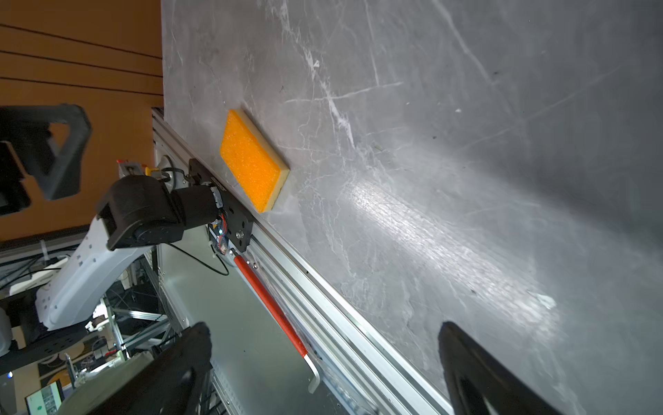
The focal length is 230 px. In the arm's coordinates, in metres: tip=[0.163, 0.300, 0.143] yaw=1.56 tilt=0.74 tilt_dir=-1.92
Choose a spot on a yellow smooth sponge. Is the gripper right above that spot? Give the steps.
Yellow smooth sponge: at (259, 169)
Where the gripper would land: (425, 236)
Offset right in the image ≈ -0.193 m
Offset up in the image ≈ 0.040 m
Image right, in the arm's axes = (cos(yaw), sin(yaw)) = (cos(1.56), sin(1.56)) = (0.011, 1.000)
Image up, in the arm's axes = (-sin(yaw), cos(yaw)) = (-1.000, 0.011)
Move = offset right * image right + offset up * image up = -0.193 * (0.011, 1.000) + 0.040 * (-1.000, 0.011) = (-0.042, -0.193) m
Target = tip + move = (0.163, 0.300) + (-0.042, -0.193) = (0.121, 0.107) m
Length of the move = sqrt((-0.042)^2 + (-0.193)^2) = 0.198 m
Lined up (within 0.02 m)? 0.198 >= 0.02, so no
